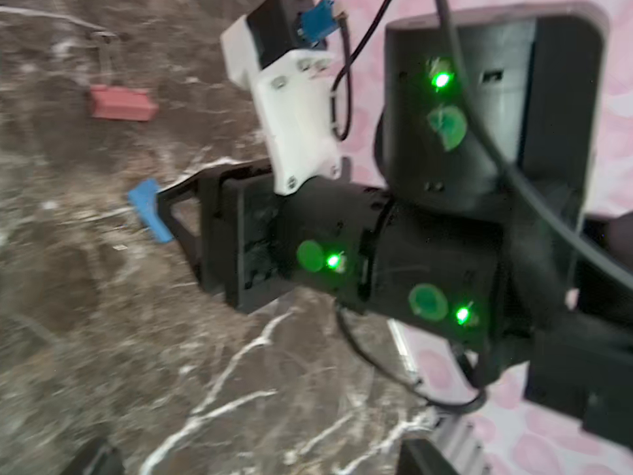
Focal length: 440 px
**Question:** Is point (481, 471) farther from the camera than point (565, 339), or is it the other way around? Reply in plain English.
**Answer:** Point (481, 471) lies farther out.

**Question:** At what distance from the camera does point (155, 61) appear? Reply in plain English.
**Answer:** Maybe 40.9 cm.

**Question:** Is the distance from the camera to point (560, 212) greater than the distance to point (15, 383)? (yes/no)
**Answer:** No

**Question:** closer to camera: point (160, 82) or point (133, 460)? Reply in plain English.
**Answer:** That's point (133, 460).

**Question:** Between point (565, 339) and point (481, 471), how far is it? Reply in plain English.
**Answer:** ~60.4 cm

